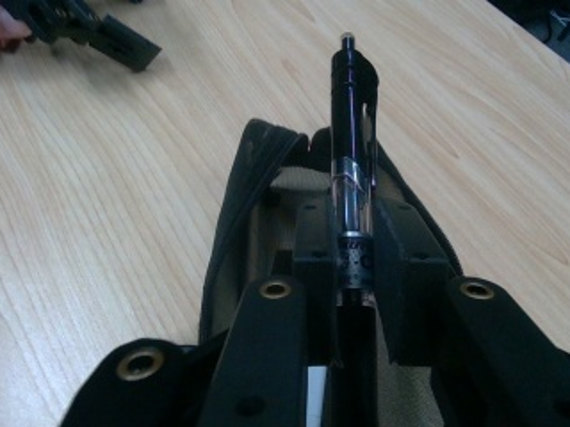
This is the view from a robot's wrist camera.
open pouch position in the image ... x=244, y=191
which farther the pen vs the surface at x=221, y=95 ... The surface at x=221, y=95.
